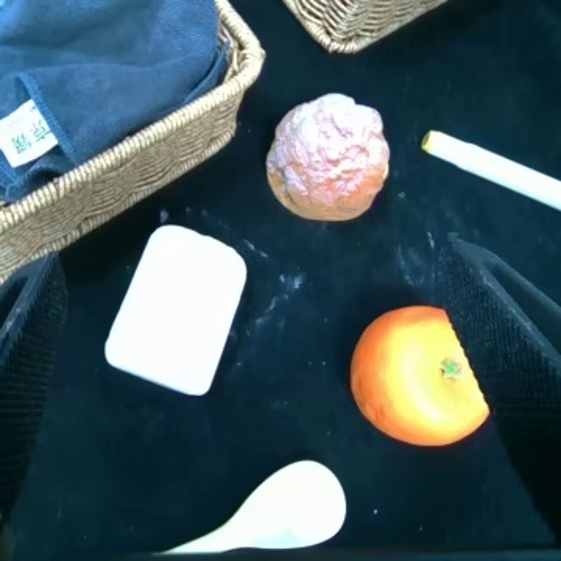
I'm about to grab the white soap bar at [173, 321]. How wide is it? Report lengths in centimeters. 5.8 cm
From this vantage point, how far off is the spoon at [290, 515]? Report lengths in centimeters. 26.2 cm
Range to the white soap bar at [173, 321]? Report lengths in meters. 0.269 m
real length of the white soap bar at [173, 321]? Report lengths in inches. 3.3 in
